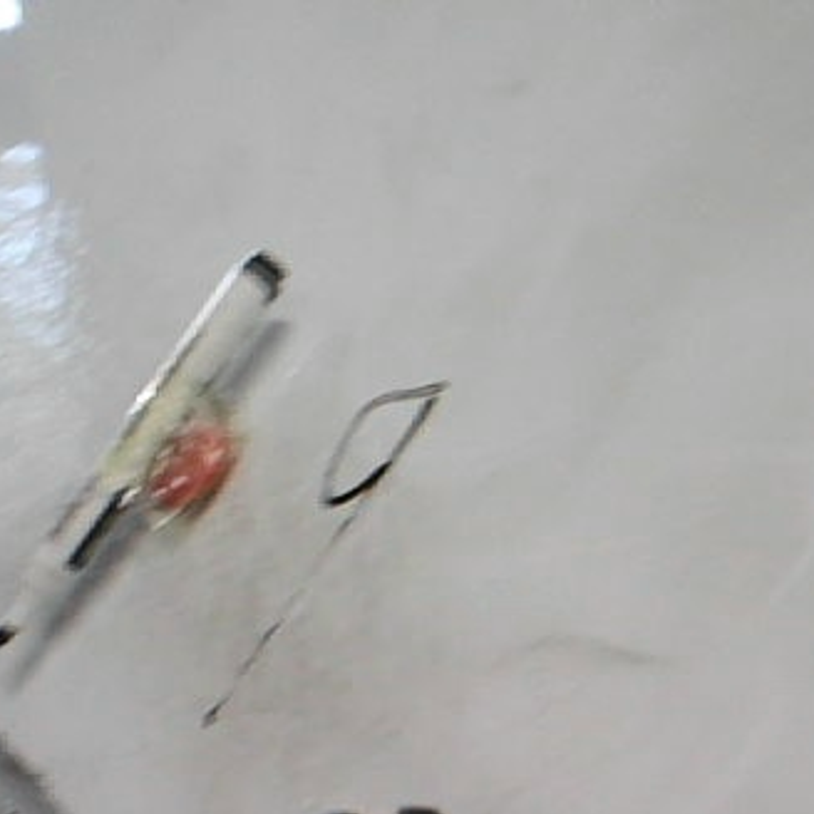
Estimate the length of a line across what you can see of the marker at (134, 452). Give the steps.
Actual size ≈ 14.7 cm
Edge pixels: (1, 646), (269, 258)
Size in the image = √((269 − 1)² + (646 − 258)²) = 472 px
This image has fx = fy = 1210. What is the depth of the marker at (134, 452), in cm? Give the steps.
Depth = focal length × actual size / size in the image = 1210 × 14.7 / 472 = 37.7 cm
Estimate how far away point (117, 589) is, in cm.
36.9
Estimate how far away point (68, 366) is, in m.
0.44
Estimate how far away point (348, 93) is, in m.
0.42
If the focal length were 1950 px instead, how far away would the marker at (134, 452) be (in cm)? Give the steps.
Depth = focal length × actual size / size in the image = 1950 × 14.7 / 472 = 60.7 cm
